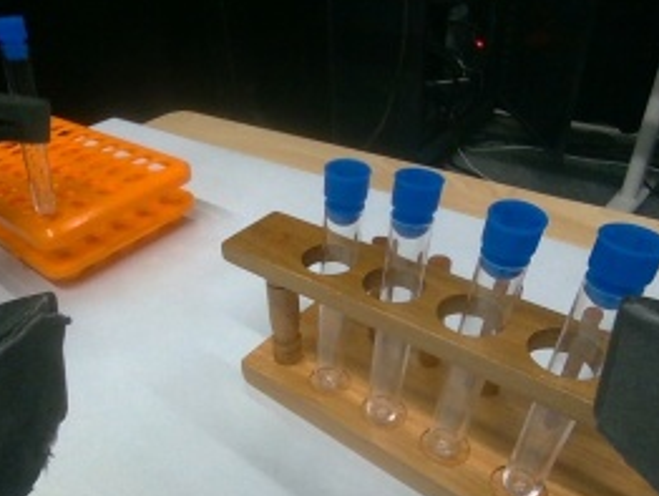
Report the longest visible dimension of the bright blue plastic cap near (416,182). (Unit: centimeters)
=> 2.3
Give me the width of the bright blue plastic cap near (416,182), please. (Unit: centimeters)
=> 1.4
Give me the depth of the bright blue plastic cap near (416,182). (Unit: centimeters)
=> 18.0
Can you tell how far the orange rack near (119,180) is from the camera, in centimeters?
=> 39.2
